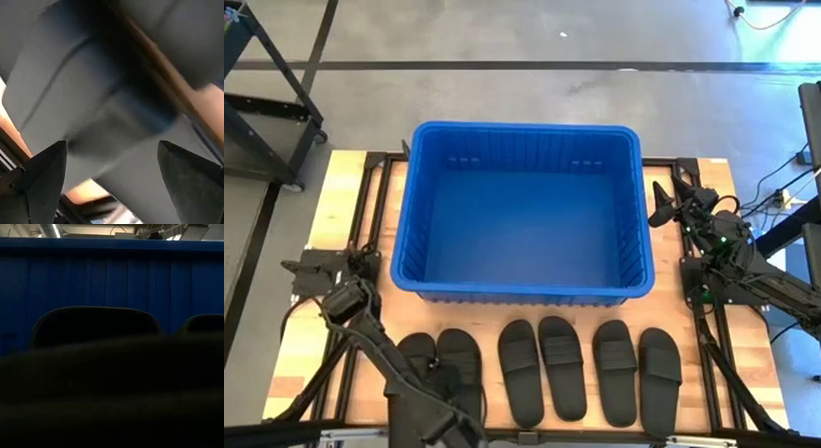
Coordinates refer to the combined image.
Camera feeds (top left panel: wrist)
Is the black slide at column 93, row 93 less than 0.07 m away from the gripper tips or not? Yep.
